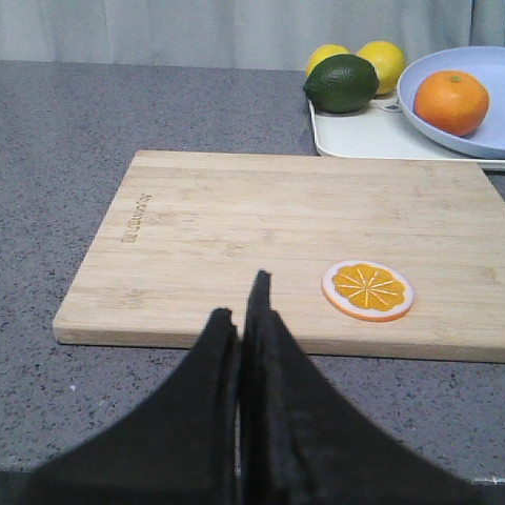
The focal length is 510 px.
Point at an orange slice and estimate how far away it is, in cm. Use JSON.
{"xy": [369, 291], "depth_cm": 33.5}
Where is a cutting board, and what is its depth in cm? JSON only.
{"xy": [194, 221], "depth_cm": 40.6}
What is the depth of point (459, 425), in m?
0.278
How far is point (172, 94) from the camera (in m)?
0.691
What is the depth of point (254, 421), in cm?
9.2
